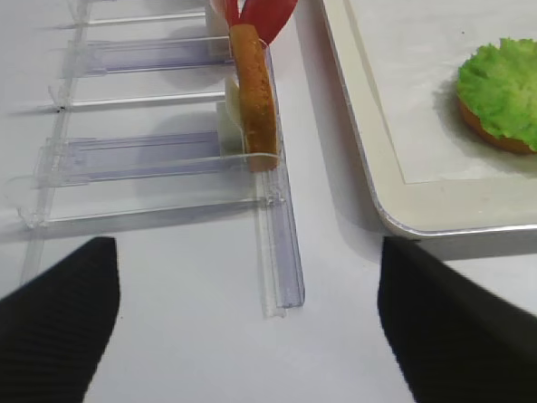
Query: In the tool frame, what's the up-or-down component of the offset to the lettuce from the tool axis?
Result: Up: 0.5 centimeters
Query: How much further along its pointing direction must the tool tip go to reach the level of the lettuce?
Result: 24.7 centimeters
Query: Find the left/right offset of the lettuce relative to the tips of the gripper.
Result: Right: 19.7 centimeters
